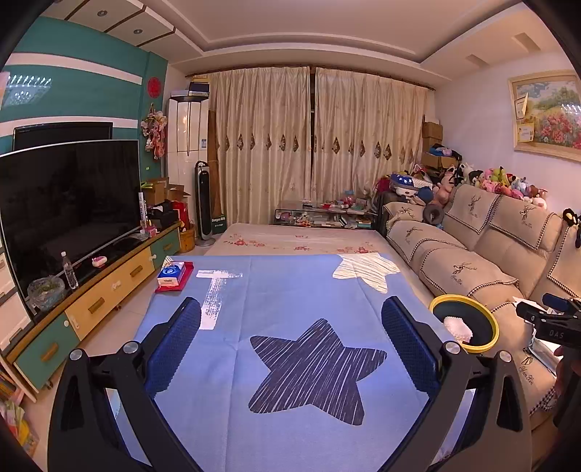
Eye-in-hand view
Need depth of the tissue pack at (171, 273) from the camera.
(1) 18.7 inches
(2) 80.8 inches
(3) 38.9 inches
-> 1
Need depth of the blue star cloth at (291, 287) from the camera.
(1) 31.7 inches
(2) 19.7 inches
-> 2
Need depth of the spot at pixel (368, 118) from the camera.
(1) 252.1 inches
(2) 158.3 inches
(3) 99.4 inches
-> 3
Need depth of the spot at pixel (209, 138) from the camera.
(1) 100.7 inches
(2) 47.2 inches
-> 1
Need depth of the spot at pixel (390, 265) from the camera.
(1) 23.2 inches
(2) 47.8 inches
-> 1
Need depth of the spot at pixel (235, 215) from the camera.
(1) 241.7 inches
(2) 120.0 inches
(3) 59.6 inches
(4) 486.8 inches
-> 2
